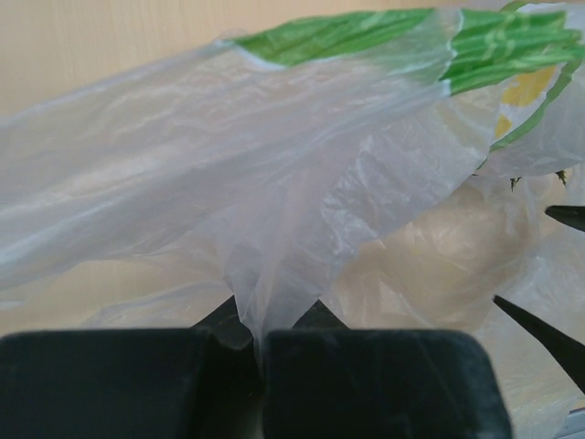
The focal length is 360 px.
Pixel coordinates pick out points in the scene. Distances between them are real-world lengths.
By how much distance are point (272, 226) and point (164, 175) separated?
0.077m

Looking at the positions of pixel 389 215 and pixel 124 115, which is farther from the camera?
pixel 389 215

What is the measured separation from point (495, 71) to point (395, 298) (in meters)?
0.186

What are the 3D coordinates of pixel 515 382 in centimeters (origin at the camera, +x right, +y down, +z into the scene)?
(18.4, 13.1, 29.4)

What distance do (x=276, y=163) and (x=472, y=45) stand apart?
0.171m

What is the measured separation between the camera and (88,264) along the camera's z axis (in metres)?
0.232

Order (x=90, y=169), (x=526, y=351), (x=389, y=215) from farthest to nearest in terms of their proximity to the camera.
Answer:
(x=526, y=351)
(x=389, y=215)
(x=90, y=169)

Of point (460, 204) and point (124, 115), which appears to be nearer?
point (124, 115)

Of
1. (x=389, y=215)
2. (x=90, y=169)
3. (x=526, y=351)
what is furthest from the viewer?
(x=526, y=351)

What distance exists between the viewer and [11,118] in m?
0.220

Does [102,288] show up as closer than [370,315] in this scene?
Yes

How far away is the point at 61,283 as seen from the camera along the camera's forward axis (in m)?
0.229

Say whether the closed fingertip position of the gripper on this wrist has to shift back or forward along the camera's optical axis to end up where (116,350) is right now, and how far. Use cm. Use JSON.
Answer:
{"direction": "back", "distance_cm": 11.6}

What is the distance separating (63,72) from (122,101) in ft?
0.140

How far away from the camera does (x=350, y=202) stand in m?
0.253

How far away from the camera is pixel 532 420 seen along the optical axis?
296mm

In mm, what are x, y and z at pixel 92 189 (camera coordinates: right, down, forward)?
(-127, -22, 222)

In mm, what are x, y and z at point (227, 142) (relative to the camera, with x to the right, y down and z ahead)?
(-45, -55, 236)

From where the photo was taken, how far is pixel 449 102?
0.252 metres

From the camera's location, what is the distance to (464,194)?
0.922 ft

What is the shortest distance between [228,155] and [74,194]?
0.099 meters

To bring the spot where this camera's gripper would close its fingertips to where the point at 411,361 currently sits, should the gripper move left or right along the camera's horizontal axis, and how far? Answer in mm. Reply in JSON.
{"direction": "right", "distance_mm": 16}

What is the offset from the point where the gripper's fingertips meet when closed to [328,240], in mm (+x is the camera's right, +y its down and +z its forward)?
(30, -5, 104)

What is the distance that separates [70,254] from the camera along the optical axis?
226mm

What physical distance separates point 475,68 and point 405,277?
0.541 ft

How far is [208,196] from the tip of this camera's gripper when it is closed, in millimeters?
110

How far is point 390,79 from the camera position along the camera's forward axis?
0.251 meters
